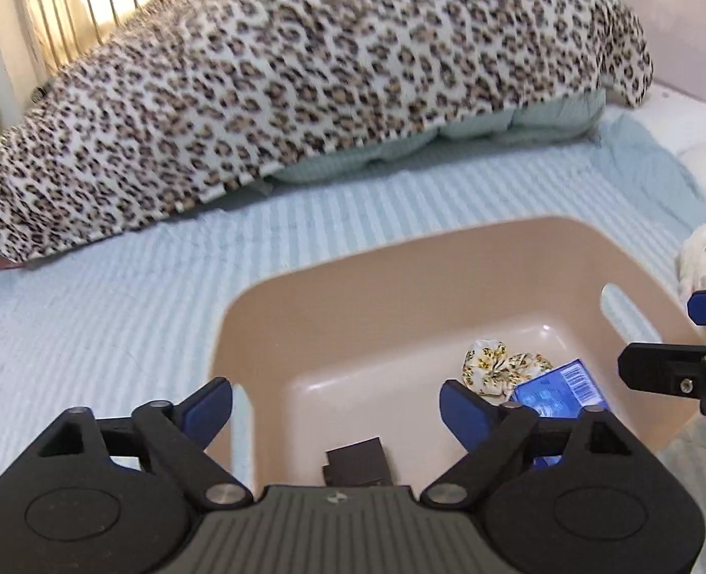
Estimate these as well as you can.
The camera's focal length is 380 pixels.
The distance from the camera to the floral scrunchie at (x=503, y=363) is 28.8 cm.
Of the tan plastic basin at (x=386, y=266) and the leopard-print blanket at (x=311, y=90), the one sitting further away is the leopard-print blanket.
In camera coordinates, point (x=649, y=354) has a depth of 10.9 cm.
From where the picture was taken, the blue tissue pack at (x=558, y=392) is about 23.3 cm away.
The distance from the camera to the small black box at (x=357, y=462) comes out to 24.0 cm.
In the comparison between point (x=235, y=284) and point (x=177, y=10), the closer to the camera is point (x=235, y=284).
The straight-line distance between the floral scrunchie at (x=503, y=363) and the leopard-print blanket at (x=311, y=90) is 42.1 cm.
